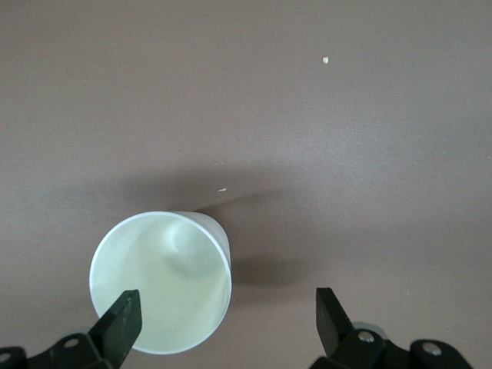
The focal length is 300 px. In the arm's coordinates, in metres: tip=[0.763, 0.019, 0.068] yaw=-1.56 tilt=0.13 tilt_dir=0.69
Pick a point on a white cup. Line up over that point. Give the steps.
White cup: at (171, 257)
Going straight down, the gripper lands at: (228, 294)
Gap right in the image ≈ -0.055 m
Gap up in the image ≈ 0.003 m
Image right, in the arm's axes = (cos(yaw), sin(yaw)) = (cos(-1.56), sin(-1.56)) = (0.011, -1.000)
Image up, in the arm's axes = (-sin(yaw), cos(yaw)) = (1.000, 0.011)
Move = gap right × image right + gap up × image up = -0.055 × (0.011, -1.000) + 0.003 × (1.000, 0.011) = (0.002, 0.055) m
New position = tip + move = (0.763, 0.019) + (0.002, 0.055) = (0.765, 0.074) m
Length of the move = √(0.002² + 0.055²) = 0.055 m
Lined up to begin with (within 0.02 m)? 0.055 ≥ 0.02, so no
